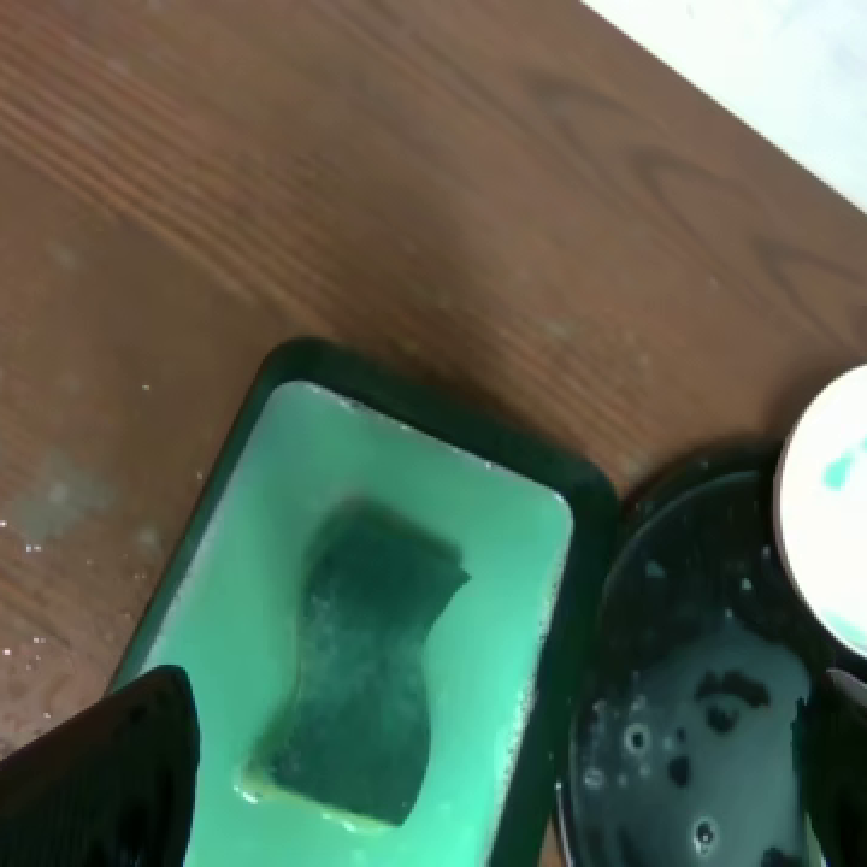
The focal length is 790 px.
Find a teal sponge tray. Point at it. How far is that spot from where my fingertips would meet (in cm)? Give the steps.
Where the fingertips would meet: at (490, 712), depth ≈ 9.5 cm
Teal sponge tray: at (379, 600), depth ≈ 36.3 cm
Ahead = object depth - fingertip depth = 36.3 - 9.5 = 26.8 cm
Right of the fingertips ≈ -5.4 cm
Down from the fingertips ≈ 4.3 cm
Distance = √(ahead² + right² + down²) = √(26.8² + (-5.4)² + 4.3²) = 27.7 cm
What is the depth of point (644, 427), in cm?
46.4
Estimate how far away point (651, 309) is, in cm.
49.6
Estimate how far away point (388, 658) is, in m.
0.357
